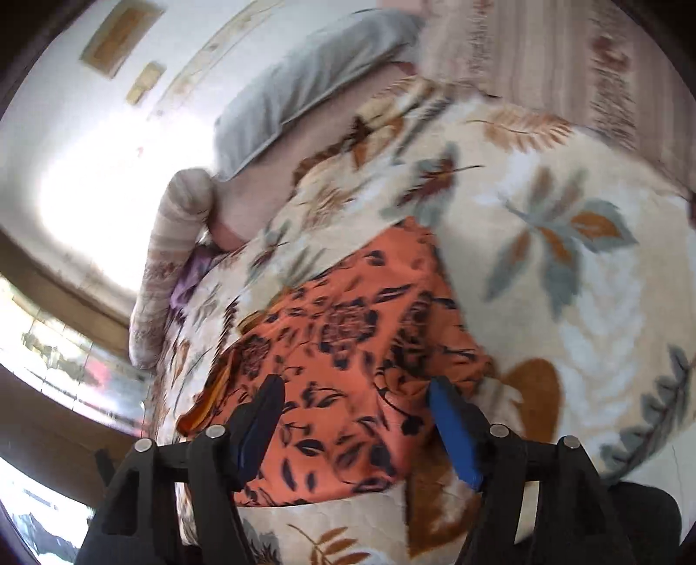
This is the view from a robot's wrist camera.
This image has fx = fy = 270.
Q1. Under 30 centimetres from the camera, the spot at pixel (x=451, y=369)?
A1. yes

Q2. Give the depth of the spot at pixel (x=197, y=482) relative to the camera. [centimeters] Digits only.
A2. 5.0

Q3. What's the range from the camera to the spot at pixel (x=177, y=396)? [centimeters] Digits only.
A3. 56.7

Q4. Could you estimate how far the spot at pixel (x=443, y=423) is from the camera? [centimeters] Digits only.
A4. 9.3

